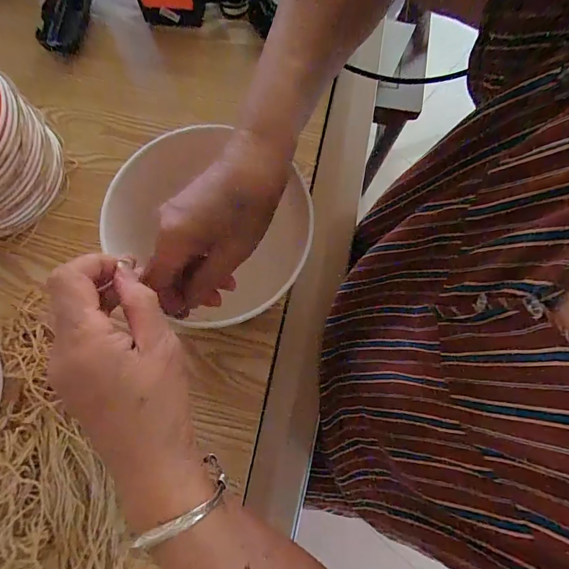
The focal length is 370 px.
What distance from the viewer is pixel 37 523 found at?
12.62 inches

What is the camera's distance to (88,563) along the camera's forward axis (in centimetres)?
32.4

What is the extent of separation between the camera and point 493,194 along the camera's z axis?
245mm

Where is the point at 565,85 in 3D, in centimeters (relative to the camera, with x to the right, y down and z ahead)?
(15.7, -11.2, 21.7)

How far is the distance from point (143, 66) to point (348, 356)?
16.76 inches

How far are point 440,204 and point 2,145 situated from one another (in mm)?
388

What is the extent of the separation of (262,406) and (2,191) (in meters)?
0.332

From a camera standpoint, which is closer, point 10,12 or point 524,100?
point 524,100

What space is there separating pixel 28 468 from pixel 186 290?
23.1cm

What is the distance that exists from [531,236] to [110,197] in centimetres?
28.6

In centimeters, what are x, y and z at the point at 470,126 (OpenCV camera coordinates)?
(13.4, -11.5, 27.7)

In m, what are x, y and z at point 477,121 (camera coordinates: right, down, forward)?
(0.135, -0.116, 0.270)

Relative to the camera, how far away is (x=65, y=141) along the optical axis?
42.7 centimetres

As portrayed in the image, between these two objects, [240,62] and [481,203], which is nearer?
[481,203]

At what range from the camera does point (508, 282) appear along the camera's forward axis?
0.760ft

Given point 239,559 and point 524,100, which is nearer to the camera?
point 239,559

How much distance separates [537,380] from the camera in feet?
0.685

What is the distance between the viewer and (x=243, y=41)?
465 mm

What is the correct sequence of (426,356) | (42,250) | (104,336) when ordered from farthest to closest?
1. (42,250)
2. (426,356)
3. (104,336)

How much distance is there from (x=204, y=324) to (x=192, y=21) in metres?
0.422

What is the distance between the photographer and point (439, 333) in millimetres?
285

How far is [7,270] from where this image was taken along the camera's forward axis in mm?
393

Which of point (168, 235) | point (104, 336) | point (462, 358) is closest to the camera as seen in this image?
point (104, 336)
